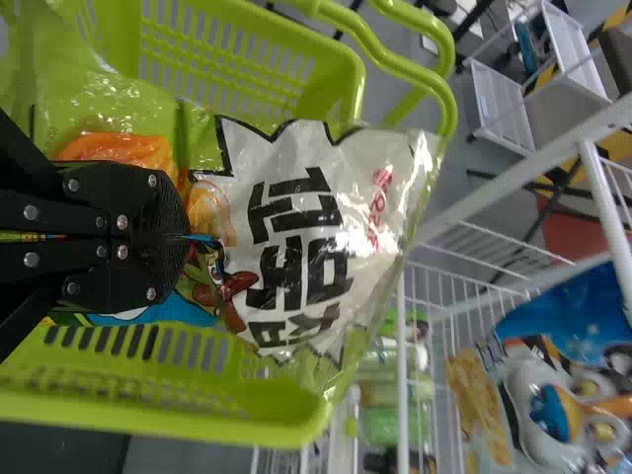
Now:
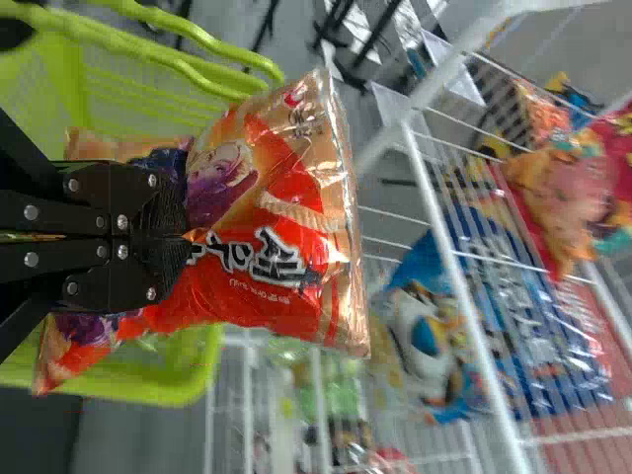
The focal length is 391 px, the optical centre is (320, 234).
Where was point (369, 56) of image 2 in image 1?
[471, 29]
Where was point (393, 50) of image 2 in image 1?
[500, 25]
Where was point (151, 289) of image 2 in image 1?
on the gripper
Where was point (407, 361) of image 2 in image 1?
[522, 437]
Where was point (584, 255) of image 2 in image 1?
out of view
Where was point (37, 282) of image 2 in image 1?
on the gripper
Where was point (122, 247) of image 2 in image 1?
on the gripper
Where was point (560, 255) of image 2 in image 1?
out of view
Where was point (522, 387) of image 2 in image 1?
out of view
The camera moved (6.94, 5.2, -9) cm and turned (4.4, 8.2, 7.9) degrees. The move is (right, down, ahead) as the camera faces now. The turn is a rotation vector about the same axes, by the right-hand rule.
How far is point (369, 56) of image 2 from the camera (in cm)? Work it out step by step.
Same point in image 1: (471, 29)
Lens distortion: small
With the camera's turn undone = (471, 29) rotated by (-4.4, -8.2, -7.9) degrees = (381, 59)
Shift in x = 381 - 369 = 12 px
Pixels from centre = 381 - 320 = 61 px
Depth = (focal length · move right - pixels from centre · move ahead) / shift = (391 · 6.94 - 61 · (-9)) / 12 = (2713.54 - (-549)) / 12 = 3262.54 / 12 = 271.9 cm
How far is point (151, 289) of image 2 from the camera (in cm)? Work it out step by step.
Same point in image 1: it moves with the camera, so can't triangulate
Depth ≈ 15.0 cm
